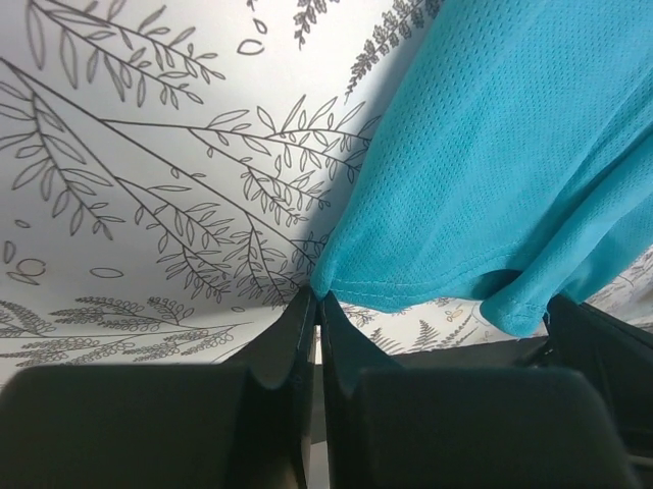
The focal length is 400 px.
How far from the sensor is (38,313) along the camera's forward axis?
0.106 metres

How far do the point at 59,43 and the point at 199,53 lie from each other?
2.3cm

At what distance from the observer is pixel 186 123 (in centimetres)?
8.4

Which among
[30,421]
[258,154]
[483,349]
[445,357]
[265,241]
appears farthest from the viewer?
[483,349]

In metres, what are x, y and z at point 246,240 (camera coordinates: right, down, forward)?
(-0.021, -0.002, 0.117)

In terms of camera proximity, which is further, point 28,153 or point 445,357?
point 445,357

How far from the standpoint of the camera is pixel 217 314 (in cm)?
13.8

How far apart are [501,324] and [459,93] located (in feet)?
0.423

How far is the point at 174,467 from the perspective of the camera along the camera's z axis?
0.029 metres

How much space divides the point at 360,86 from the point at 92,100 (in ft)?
0.188

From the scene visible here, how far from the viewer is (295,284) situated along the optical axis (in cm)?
14.3

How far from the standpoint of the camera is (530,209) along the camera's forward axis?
0.156 m

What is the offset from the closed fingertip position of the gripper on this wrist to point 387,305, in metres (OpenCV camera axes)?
(0.029, 0.005, 0.013)

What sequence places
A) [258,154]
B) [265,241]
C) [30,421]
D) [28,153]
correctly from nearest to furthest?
[30,421]
[28,153]
[258,154]
[265,241]

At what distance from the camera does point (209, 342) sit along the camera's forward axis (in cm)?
14.9

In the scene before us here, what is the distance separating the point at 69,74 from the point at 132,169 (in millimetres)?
22

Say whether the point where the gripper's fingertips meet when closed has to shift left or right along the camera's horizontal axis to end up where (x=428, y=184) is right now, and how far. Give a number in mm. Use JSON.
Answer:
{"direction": "right", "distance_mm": 34}

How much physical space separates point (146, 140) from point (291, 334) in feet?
0.178

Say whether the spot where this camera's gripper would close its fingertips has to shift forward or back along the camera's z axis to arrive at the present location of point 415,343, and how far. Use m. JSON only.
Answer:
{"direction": "forward", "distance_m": 0.087}

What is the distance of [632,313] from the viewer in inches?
16.93

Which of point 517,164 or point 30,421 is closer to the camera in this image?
point 30,421

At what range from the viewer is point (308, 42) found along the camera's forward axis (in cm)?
8.2

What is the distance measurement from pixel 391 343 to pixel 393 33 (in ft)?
0.553

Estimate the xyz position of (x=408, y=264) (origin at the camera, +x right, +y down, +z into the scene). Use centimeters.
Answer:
(3.3, 0.6, 14.6)

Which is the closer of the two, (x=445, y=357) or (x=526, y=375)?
(x=526, y=375)

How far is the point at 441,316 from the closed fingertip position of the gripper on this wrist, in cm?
10.1

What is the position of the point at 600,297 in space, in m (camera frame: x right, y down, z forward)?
(0.236, 0.042, 0.331)
